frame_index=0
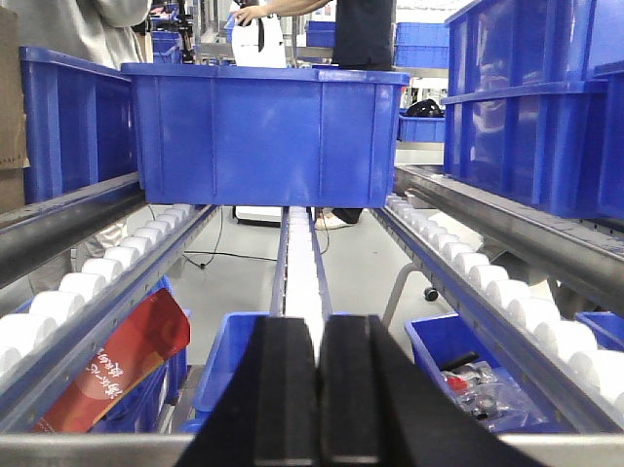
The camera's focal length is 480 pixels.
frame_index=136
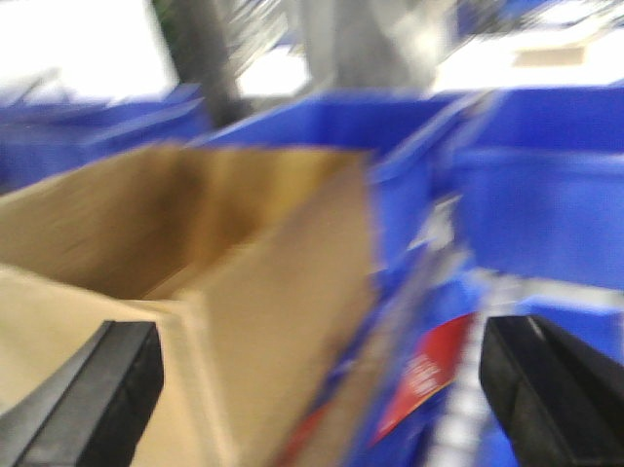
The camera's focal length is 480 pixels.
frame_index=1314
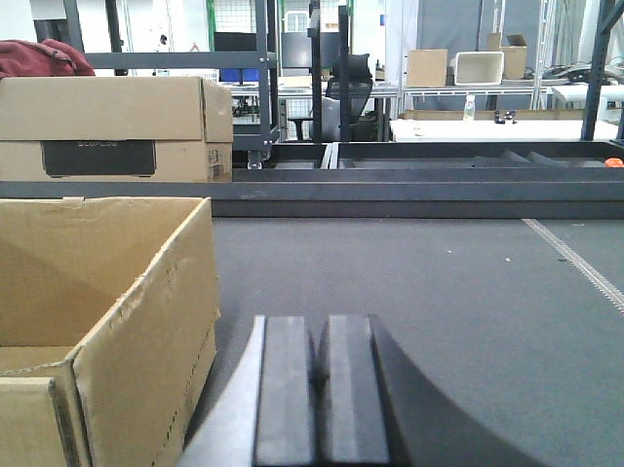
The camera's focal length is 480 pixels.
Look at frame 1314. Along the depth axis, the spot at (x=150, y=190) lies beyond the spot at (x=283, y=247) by 5.9 inches.
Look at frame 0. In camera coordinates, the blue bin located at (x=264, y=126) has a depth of 23.7 inches.
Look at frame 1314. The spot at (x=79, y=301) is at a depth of 22.5 inches.
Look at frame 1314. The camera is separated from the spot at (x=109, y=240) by 21.6 inches.
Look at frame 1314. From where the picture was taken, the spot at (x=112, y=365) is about 10.9 inches away.
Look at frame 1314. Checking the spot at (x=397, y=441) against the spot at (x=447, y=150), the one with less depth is the spot at (x=397, y=441).
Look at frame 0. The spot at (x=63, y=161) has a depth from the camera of 21.4 inches.
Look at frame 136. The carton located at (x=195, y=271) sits 25.4 inches from the camera.
